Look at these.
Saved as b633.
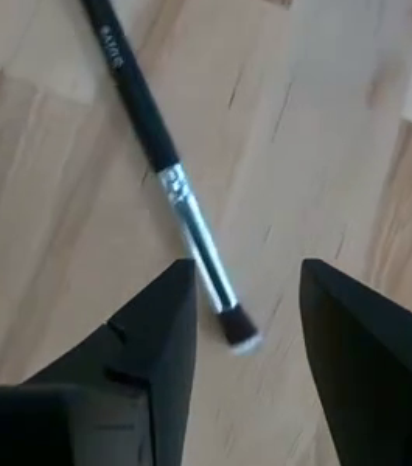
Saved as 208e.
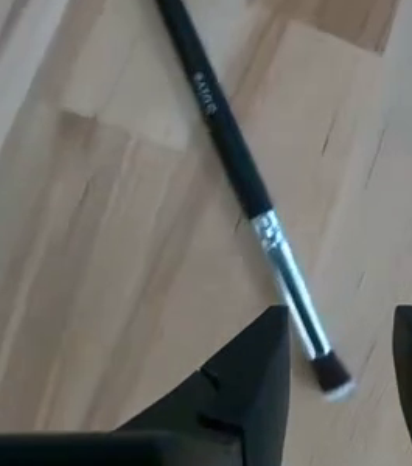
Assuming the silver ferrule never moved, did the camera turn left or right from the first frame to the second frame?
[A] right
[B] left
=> [B] left
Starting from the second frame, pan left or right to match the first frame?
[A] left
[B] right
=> [B] right
